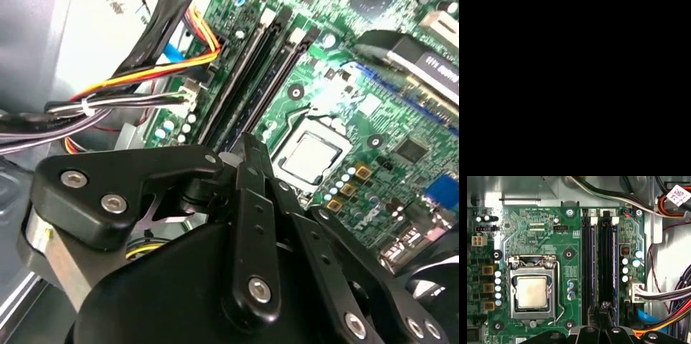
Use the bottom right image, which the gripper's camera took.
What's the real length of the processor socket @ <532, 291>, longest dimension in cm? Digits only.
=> 6.6
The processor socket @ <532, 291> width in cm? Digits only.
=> 4.7
